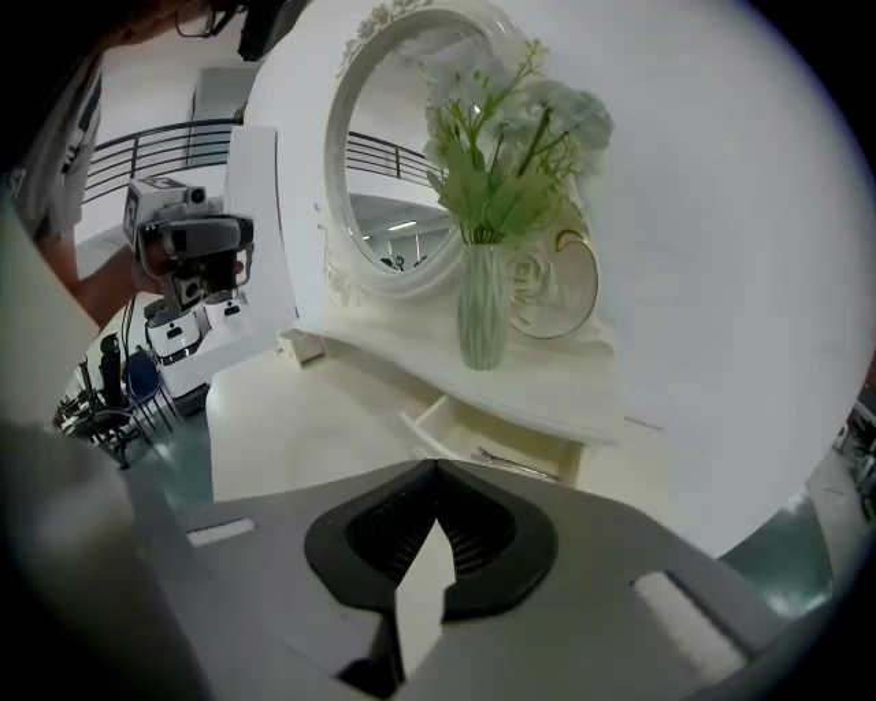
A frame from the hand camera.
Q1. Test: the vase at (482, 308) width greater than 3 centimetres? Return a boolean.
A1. True

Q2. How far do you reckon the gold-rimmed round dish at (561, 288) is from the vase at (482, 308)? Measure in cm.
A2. 10.7 centimetres.

